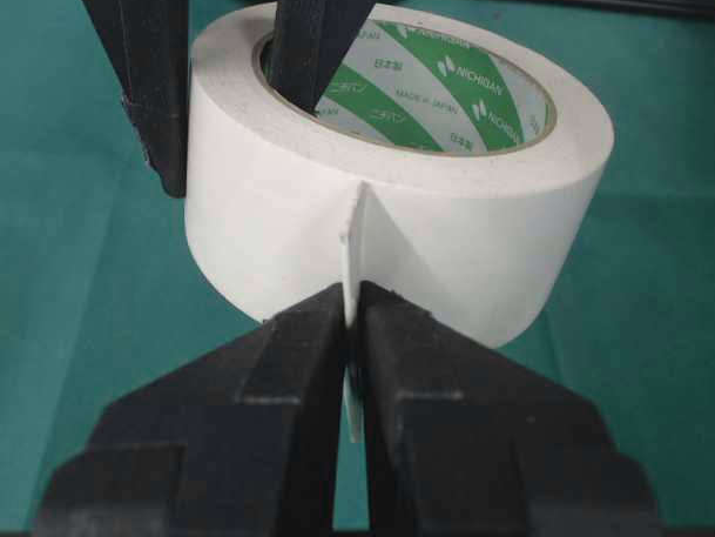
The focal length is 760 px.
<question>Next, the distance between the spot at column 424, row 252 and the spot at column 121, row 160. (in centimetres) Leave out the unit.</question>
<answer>34.2</answer>
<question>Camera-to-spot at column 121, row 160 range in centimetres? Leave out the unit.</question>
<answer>44.7</answer>
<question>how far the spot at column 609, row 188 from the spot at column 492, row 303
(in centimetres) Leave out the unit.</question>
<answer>35.7</answer>
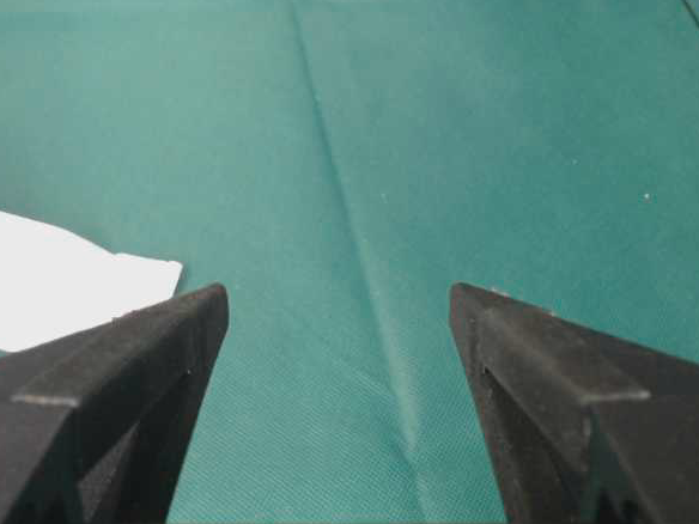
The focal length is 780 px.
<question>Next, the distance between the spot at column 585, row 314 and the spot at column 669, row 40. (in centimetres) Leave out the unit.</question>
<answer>18.2</answer>
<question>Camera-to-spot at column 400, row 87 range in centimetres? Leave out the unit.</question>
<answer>36.0</answer>
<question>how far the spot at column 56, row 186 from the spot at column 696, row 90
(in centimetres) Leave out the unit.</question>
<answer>30.2</answer>
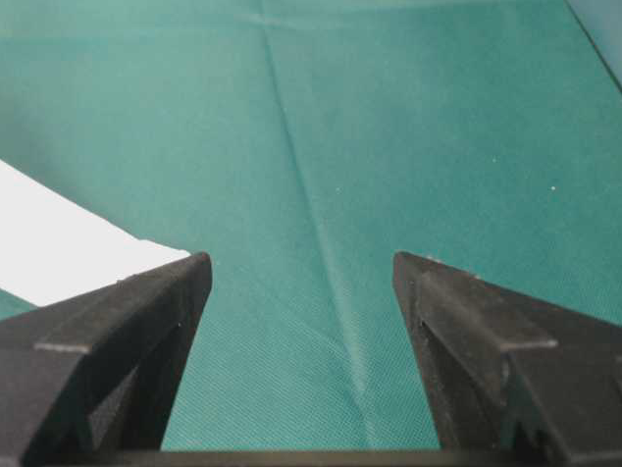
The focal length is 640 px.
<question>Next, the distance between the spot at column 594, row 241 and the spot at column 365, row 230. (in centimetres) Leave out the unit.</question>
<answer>12.1</answer>
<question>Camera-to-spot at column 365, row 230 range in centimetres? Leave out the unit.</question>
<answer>31.3</answer>
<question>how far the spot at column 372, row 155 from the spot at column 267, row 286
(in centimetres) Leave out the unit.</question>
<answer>10.0</answer>
